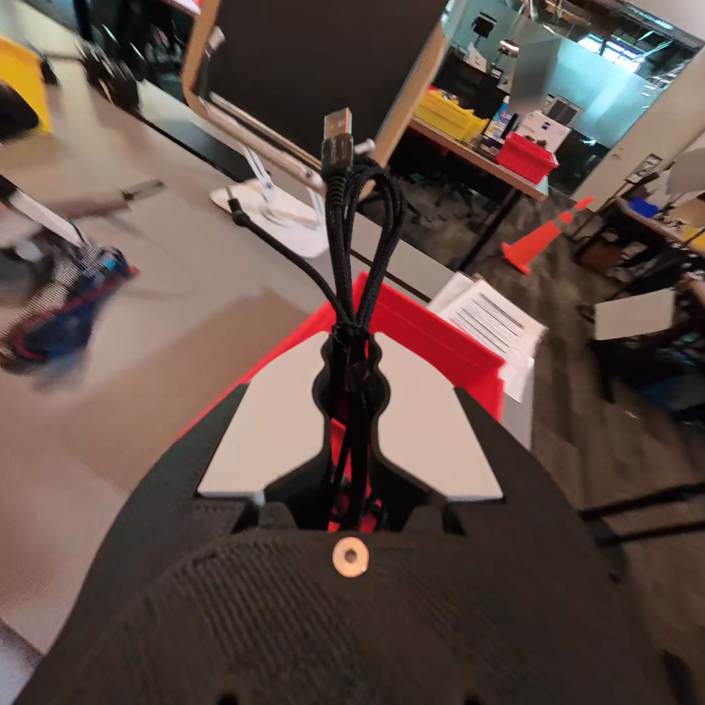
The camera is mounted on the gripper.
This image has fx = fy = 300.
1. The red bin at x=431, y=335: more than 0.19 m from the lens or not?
yes
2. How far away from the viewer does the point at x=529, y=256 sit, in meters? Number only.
2.714
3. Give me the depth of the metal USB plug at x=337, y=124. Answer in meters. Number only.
0.139
